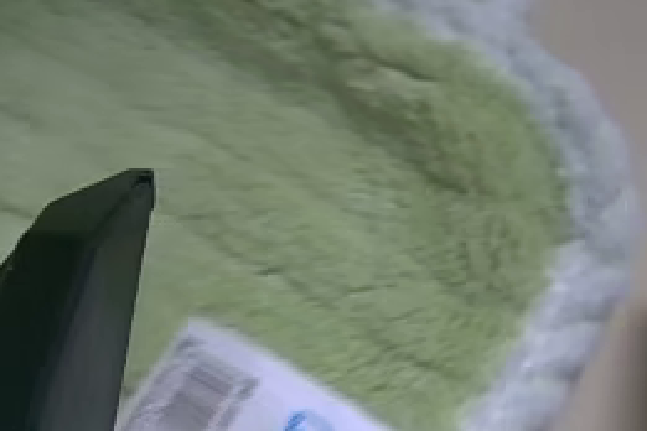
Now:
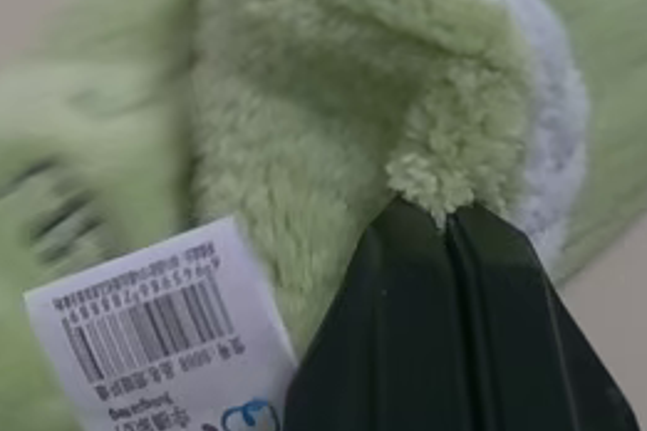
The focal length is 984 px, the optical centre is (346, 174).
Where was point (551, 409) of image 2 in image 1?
on the gripper
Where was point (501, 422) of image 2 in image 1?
on the gripper
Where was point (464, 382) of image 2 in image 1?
on the gripper
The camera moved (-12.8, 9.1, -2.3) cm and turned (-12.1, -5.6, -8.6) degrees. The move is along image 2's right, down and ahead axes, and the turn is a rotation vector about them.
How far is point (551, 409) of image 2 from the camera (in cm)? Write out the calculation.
In image 1: it moves with the camera, so can't triangulate
Depth: about 8.5 cm
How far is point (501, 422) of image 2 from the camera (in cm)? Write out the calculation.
In image 1: it moves with the camera, so can't triangulate
Depth: about 8.3 cm
